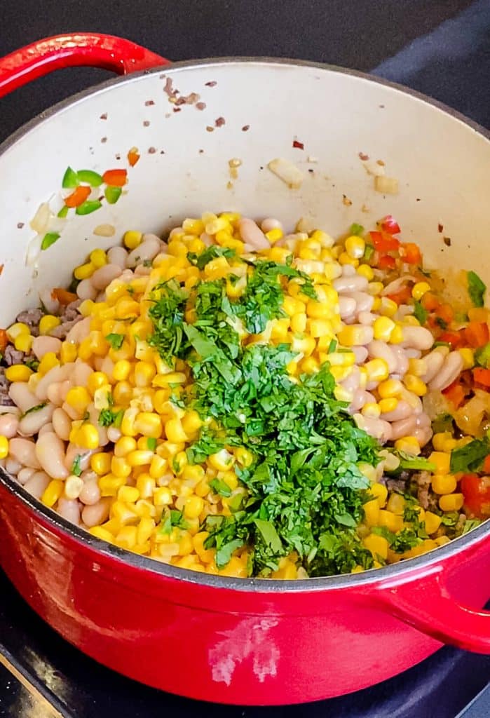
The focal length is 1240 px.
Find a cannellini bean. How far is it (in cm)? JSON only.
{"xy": [52, 455], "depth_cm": 42.2}
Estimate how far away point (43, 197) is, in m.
0.468
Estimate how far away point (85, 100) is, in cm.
45.1
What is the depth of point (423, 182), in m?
0.484
